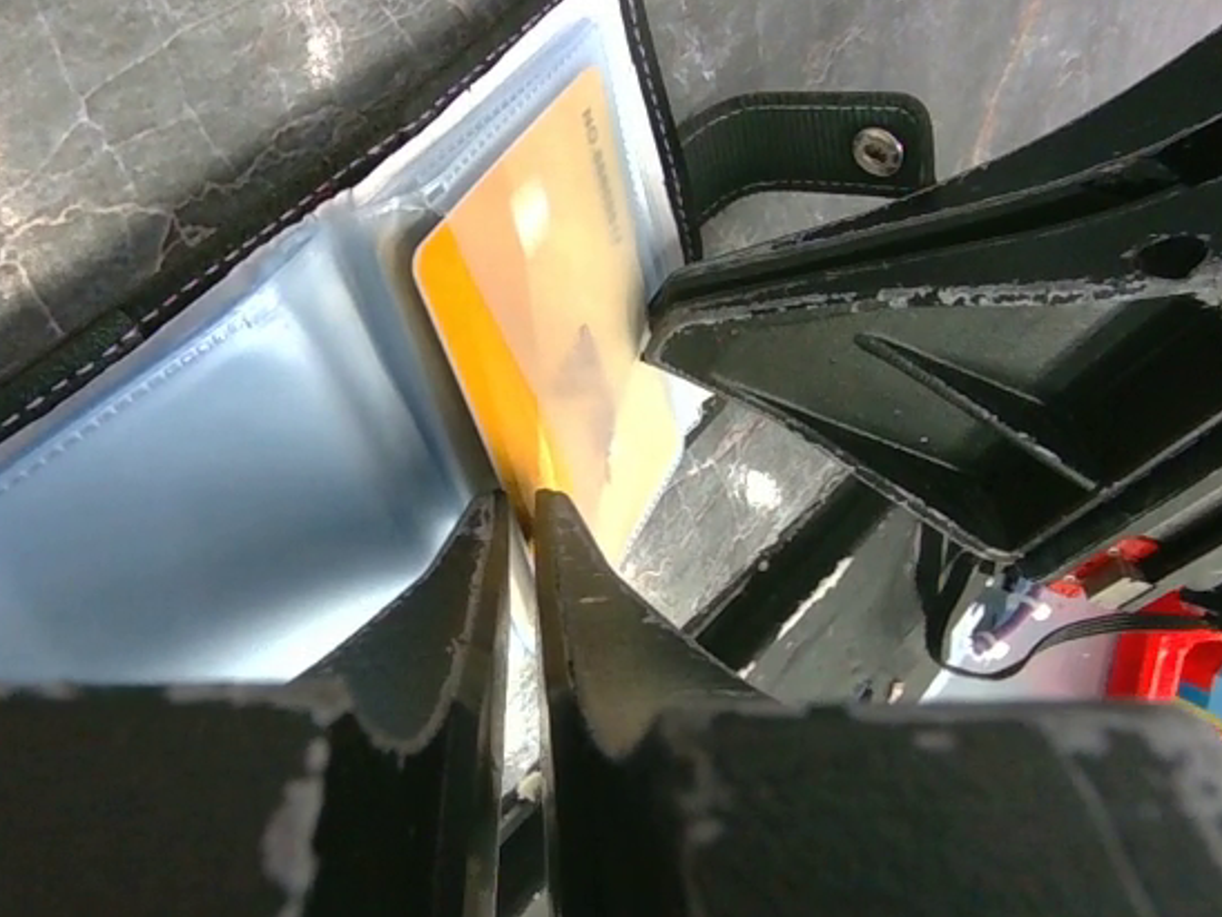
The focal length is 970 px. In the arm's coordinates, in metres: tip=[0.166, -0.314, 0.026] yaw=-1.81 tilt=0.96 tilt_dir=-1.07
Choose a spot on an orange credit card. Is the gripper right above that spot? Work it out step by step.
Orange credit card: at (529, 275)
Going straight down, the gripper lands at: (442, 484)
Offset right in the image ~ 0.009 m
Offset up in the image ~ 0.035 m
Image right, in the arm's axes = (cos(yaw), sin(yaw)) = (cos(-1.81), sin(-1.81)) = (-0.237, -0.972)
Image up, in the arm's axes = (-sin(yaw), cos(yaw)) = (0.972, -0.237)
Move = offset right * image right + offset up * image up = 0.009 * (-0.237, -0.972) + 0.035 * (0.972, -0.237) = (0.032, -0.017) m
Goal = tip + move = (0.166, -0.314) + (0.032, -0.017) = (0.198, -0.331) m
Length of the move = sqrt(0.032**2 + (-0.017)**2) = 0.036 m
Lined up (within 0.02 m)? 0.036 >= 0.02, so no
